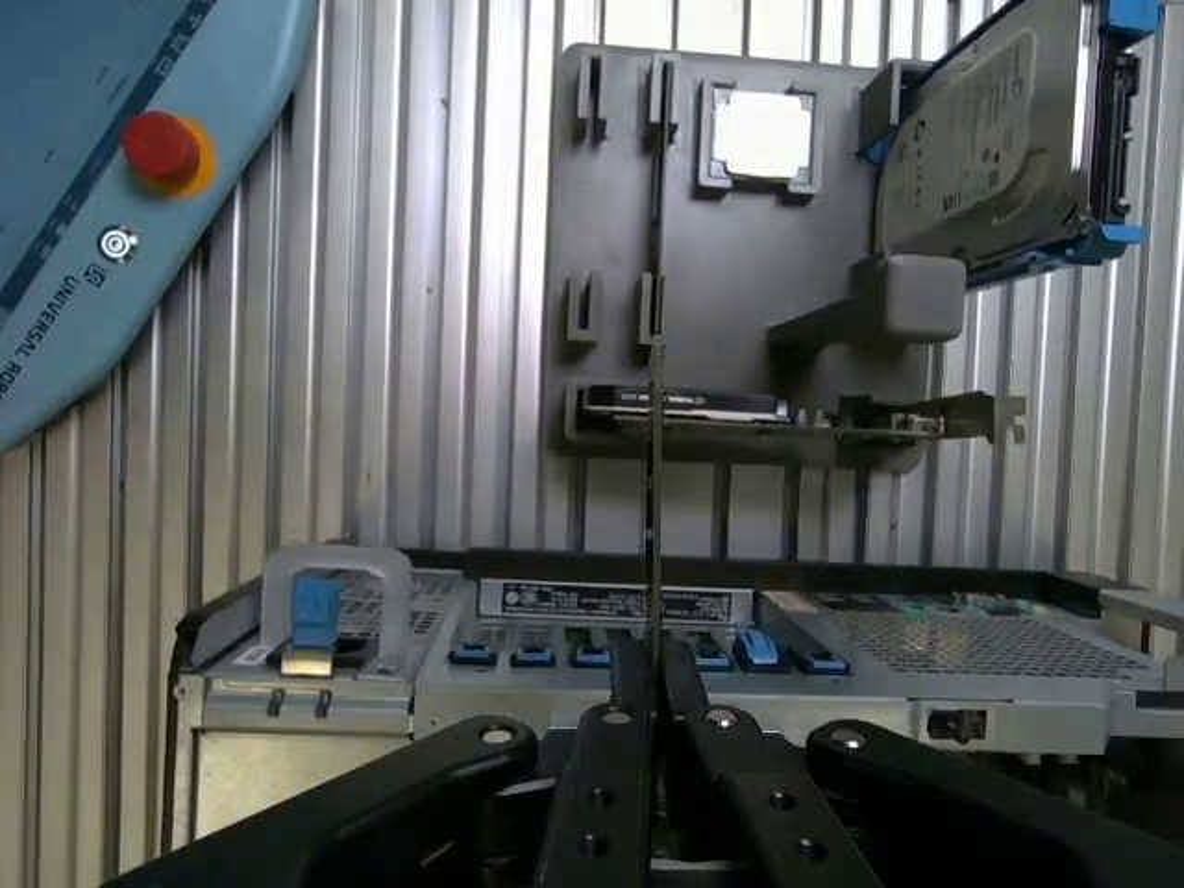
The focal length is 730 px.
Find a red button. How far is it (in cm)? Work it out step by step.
Pixel: (161, 148)
Endpoints: (139, 171), (184, 125)
Size in the image = sqrt((184 - 139)**2 + (171 - 125)**2) = 64 px
Real size ~ 2.9 cm
Distance = focal length * real size / size in the image = 730 * 2.9 / 64 = 33.1 cm
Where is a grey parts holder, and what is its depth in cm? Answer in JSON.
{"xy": [713, 185], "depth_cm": 37.5}
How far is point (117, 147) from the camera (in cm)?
33.7
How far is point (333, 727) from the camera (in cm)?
22.1
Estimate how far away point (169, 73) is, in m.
0.336
